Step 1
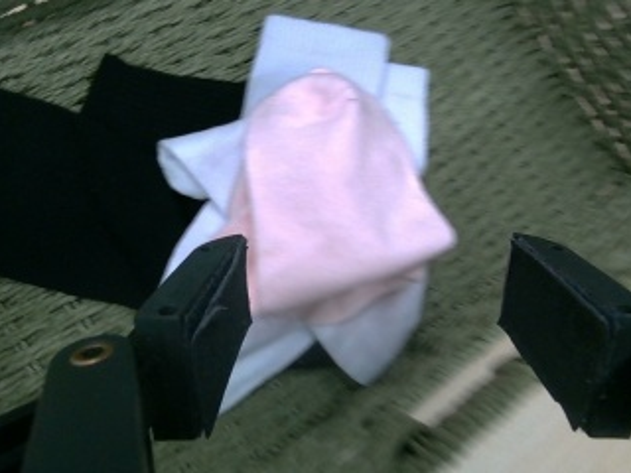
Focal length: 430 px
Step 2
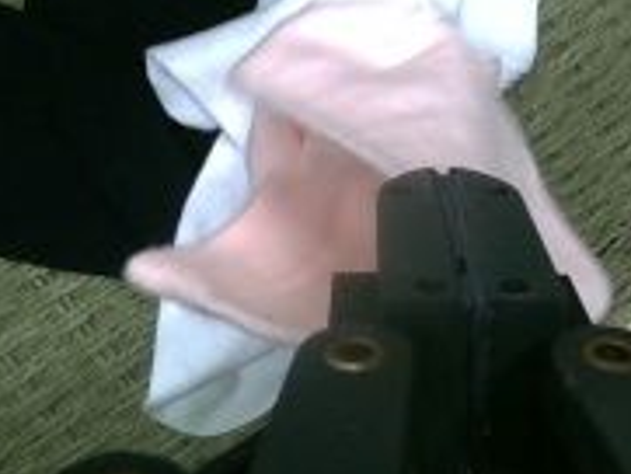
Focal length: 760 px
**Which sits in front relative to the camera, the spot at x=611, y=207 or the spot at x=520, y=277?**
spot at x=520, y=277

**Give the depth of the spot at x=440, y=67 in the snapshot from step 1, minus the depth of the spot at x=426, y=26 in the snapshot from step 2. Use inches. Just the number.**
1.5

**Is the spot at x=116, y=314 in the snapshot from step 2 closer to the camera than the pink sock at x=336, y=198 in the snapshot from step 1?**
no

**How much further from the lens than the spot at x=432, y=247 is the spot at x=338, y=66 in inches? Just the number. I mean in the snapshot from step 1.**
2.6

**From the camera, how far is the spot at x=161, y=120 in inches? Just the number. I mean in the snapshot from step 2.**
9.7

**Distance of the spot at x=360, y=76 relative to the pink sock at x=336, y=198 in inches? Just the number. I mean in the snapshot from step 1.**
3.8

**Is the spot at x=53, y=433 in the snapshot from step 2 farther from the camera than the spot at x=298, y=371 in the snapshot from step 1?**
yes

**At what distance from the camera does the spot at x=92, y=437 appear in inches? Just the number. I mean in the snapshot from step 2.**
10.5

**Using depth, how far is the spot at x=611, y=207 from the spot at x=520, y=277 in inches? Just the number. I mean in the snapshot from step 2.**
8.9

